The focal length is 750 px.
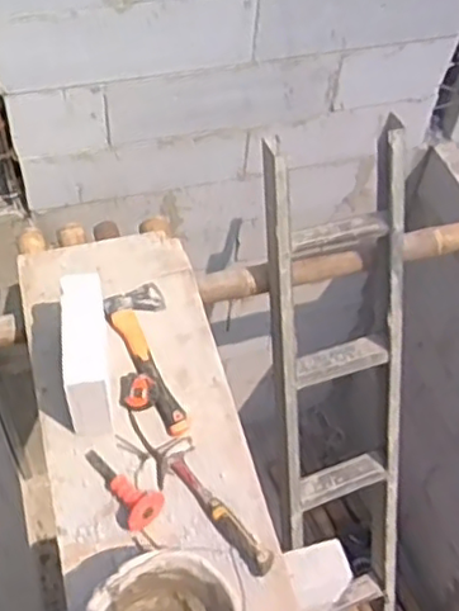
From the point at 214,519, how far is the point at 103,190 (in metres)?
1.000

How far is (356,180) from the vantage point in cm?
223.0

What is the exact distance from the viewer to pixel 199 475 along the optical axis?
142.5 cm

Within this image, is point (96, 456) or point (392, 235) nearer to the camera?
point (96, 456)

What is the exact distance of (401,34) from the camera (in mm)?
1880

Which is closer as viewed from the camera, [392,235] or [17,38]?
[17,38]

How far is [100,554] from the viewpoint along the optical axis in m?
1.362

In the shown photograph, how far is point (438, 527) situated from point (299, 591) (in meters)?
1.312

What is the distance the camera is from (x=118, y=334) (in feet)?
5.198

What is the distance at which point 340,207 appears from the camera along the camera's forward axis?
2.297 meters

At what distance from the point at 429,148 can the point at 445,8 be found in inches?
18.26

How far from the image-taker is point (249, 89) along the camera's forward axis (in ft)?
6.128

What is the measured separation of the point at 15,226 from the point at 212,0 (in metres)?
0.834

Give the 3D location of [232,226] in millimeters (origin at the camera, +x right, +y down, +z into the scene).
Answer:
(10, -249, 2299)

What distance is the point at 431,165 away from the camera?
224.5 cm

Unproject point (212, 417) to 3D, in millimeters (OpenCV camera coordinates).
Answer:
(-34, 216, 1488)

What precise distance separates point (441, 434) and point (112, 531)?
157.7cm

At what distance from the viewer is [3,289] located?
221.5cm

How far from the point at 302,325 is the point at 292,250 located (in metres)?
1.036

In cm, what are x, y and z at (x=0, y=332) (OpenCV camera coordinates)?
(-51.8, 5.8, 169.4)
